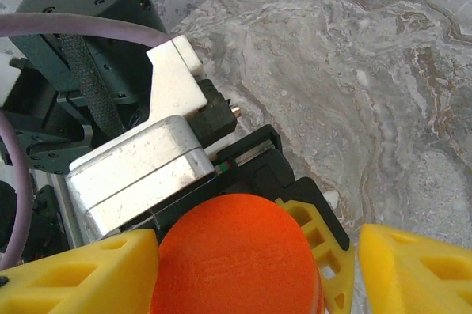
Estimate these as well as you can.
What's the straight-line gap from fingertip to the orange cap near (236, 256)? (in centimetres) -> 0.8 cm
